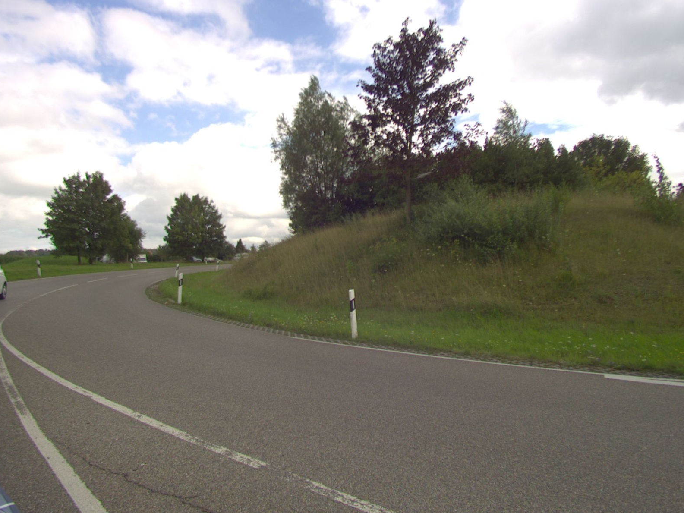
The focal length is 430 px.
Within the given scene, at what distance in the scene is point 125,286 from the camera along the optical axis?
23654 millimetres

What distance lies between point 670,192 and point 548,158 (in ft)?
38.8

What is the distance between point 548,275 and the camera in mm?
12852

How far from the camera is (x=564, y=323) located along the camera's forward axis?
1074 centimetres

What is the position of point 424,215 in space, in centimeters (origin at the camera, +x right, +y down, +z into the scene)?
(341, -166, 1821)

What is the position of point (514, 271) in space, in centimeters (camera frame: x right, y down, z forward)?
(505, 42, 1307)

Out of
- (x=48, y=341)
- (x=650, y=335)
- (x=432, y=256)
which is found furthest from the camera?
(x=432, y=256)

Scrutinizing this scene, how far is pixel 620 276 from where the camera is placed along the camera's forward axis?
40.6 feet

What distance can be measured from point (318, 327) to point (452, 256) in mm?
5838

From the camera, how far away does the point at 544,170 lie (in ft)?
84.6

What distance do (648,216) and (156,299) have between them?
60.6 feet

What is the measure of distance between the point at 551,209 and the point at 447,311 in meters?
5.50

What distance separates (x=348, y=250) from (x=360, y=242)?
0.78m

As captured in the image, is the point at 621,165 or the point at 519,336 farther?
the point at 621,165

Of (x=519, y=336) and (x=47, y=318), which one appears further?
(x=47, y=318)

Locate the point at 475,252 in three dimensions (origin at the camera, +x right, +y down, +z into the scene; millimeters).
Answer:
(4380, -123, 14552)

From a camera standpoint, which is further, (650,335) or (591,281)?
(591,281)

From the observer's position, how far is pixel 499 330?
10.6m

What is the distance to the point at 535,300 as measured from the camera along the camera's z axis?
1186 cm

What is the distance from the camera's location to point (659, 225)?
48.3ft

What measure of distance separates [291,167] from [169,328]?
701 inches

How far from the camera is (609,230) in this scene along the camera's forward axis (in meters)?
14.8

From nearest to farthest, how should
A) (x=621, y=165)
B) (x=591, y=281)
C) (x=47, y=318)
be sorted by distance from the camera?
(x=47, y=318) < (x=591, y=281) < (x=621, y=165)
